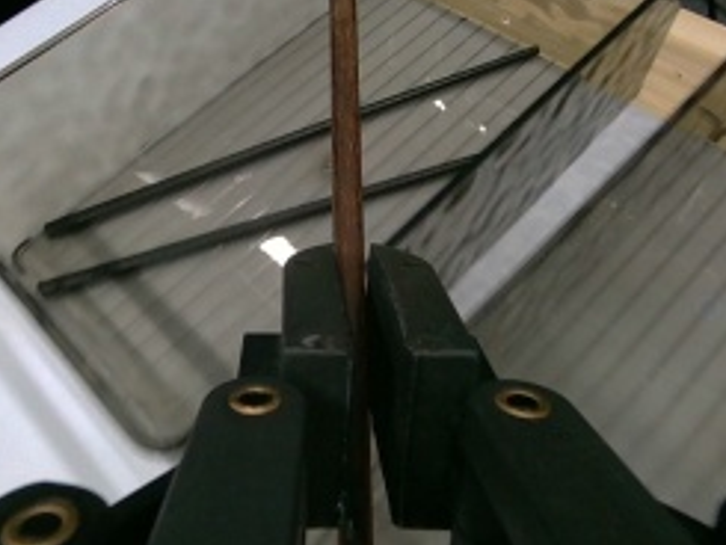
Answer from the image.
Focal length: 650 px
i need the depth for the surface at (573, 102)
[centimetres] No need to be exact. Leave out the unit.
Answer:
22
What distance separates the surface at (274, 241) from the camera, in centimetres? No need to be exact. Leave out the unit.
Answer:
26
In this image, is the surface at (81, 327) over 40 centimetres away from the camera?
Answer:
no
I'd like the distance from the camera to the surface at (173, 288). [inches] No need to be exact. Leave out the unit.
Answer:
10
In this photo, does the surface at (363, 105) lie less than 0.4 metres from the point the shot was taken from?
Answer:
yes
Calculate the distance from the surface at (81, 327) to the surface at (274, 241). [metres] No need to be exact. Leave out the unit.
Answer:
0.08
